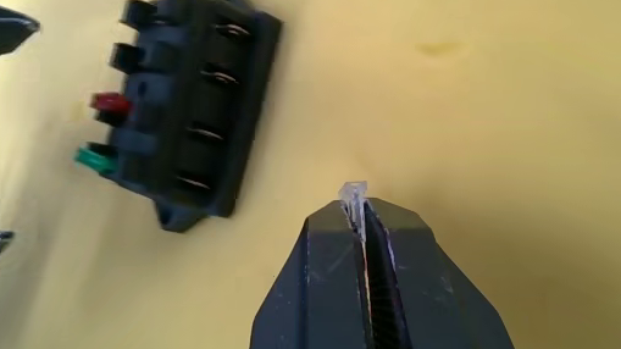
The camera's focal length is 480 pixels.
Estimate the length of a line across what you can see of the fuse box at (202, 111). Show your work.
Actual size ≈ 4.6 cm
Opposite edges: (124, 90), (258, 126)
Size in the image = sqrt((258 - 124)^2 + (126 - 90)^2) = 139 px
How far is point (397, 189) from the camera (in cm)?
11.0
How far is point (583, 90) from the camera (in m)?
0.087
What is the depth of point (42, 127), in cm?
29.8
